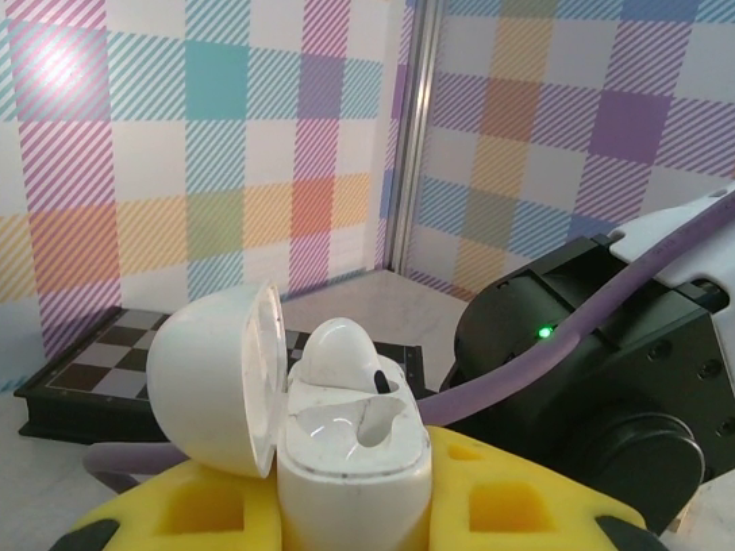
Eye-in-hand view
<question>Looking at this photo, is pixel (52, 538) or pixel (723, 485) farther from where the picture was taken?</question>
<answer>The farther one is pixel (723, 485).</answer>
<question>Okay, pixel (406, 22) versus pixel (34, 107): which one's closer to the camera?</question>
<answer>Pixel (34, 107) is in front.</answer>
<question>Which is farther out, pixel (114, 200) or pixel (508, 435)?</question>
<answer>Farther: pixel (114, 200)</answer>
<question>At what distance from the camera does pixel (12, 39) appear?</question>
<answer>It's roughly 45.1 cm from the lens.</answer>
